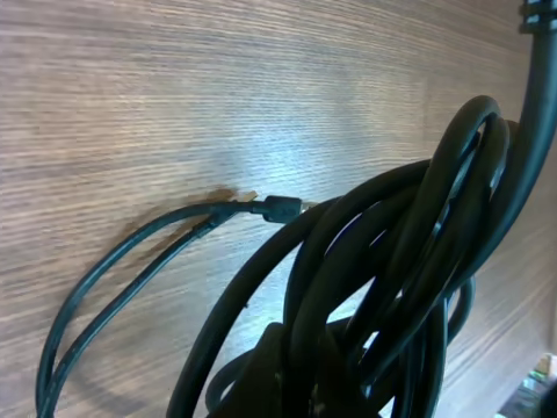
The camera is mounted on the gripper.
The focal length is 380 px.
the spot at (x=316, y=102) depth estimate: 0.252 meters
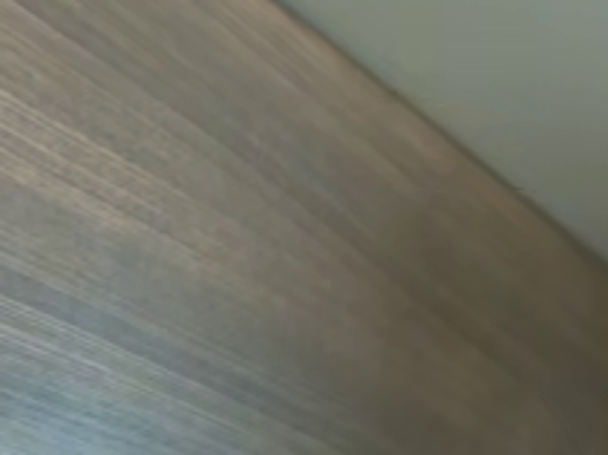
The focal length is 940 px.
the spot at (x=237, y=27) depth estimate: 0.549 meters
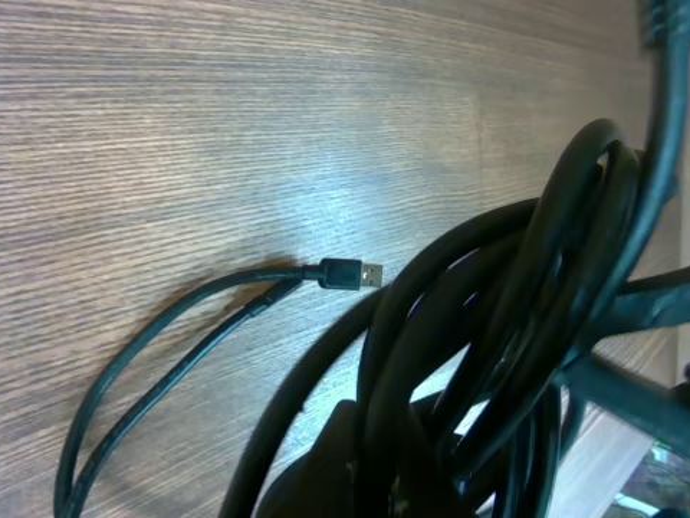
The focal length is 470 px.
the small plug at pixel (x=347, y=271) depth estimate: 0.244 meters
